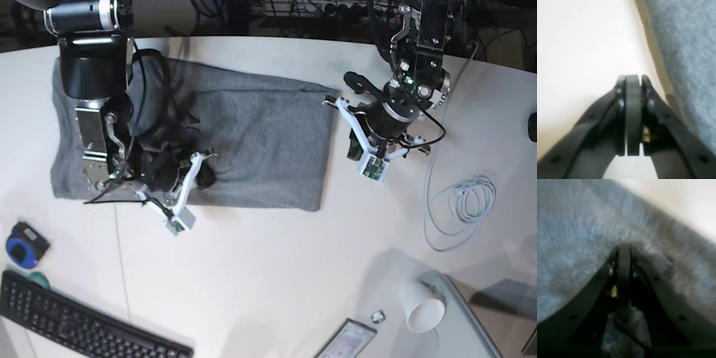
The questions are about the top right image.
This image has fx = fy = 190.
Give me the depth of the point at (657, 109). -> I'd say 8.9cm.
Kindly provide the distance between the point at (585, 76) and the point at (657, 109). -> I get 10.0cm.
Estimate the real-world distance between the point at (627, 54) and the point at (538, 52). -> Somewhere around 8.5cm.
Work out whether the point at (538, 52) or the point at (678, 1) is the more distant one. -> Probably the point at (538, 52).
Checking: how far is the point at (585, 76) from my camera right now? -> About 17.3cm from the camera.
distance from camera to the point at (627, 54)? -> Close to 16.7cm.
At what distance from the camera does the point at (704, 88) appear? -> It's roughly 14.3cm from the lens.
